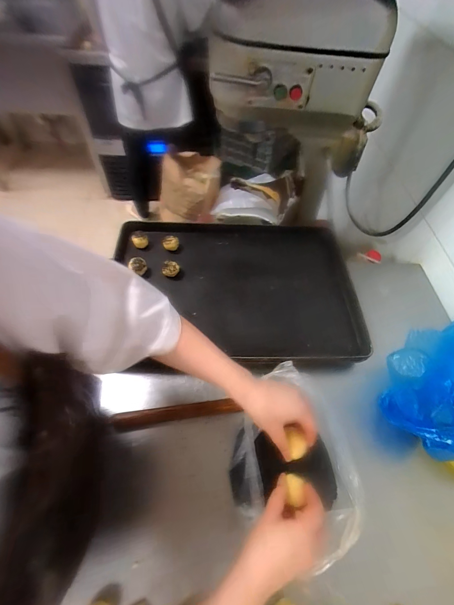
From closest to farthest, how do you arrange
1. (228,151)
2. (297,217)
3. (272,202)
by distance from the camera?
(297,217), (272,202), (228,151)

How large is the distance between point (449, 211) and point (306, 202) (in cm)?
41.6

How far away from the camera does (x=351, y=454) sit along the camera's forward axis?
0.65 meters

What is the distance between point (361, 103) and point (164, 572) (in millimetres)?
1060

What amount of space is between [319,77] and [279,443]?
77.4 cm

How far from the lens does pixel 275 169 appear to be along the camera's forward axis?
1.49 meters

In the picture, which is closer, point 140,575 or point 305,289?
point 140,575

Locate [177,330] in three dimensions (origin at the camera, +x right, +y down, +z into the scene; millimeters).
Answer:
(-62, 35, 348)

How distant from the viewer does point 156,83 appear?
106.1cm

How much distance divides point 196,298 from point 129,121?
1.10 meters

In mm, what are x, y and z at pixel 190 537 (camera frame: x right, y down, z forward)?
(-61, 393, 464)

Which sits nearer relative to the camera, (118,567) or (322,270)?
(118,567)

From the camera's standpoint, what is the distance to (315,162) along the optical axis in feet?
2.89

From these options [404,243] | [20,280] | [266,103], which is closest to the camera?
[20,280]

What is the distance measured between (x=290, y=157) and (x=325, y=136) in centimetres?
68.1

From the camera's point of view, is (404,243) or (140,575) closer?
(140,575)

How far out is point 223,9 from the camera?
0.55 meters

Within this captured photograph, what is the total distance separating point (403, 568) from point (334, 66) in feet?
3.58

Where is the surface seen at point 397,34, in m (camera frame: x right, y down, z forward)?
(0.517, -0.812, 0.840)

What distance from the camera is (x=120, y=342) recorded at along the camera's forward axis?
32.8 cm

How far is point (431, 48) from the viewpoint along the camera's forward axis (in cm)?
74.2

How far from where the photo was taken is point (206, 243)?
0.77 m

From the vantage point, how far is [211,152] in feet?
4.63
